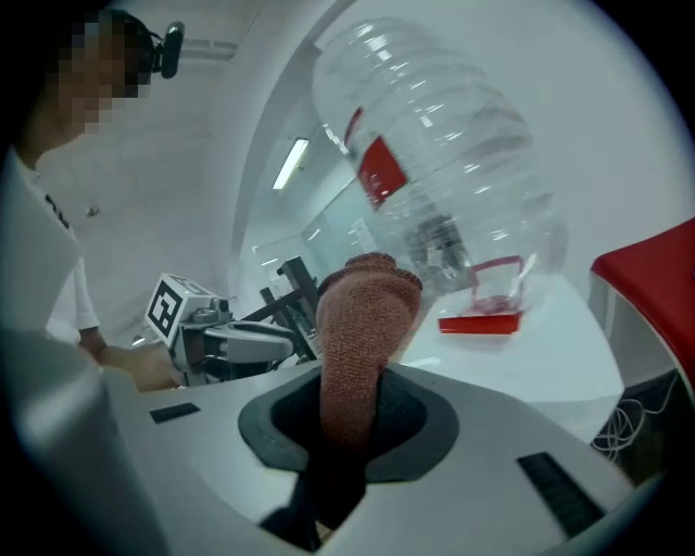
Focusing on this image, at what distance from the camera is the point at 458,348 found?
197 mm

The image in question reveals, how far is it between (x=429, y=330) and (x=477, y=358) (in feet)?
0.368

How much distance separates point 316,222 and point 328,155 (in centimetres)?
145.7

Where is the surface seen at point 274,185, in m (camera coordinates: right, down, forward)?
(-1.430, -1.775, 2.595)

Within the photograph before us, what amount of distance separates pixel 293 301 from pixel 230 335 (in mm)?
1193

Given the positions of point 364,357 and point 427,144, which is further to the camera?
point 427,144

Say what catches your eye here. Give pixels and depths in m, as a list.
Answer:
- reddish-brown cloth (364,316): 0.075 m

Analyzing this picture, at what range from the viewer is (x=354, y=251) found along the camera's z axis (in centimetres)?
332.0

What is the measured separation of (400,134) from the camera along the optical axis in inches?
4.31

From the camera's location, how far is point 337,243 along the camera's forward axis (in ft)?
11.504

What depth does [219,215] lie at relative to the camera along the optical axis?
1740 millimetres

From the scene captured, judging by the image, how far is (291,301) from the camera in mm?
1281

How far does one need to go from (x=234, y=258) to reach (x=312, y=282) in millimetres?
2455

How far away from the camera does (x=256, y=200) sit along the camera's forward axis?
2966 millimetres

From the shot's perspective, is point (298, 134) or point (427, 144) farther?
point (298, 134)

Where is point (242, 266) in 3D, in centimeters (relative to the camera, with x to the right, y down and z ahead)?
(-239.7, -32.7, 320.0)

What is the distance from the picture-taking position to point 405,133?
10.7 cm

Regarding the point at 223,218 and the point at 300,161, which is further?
the point at 300,161
